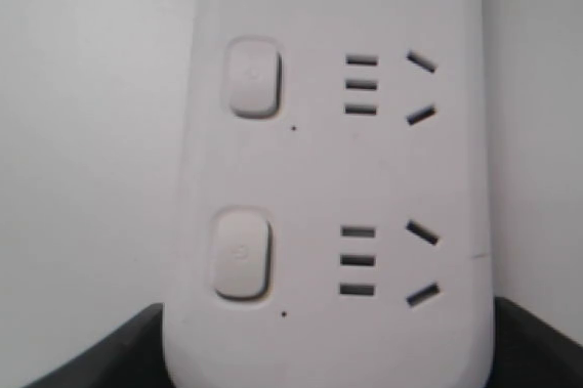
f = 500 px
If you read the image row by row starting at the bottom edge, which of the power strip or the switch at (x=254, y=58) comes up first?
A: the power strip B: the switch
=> A
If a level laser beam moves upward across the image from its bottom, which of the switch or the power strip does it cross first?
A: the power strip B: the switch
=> A
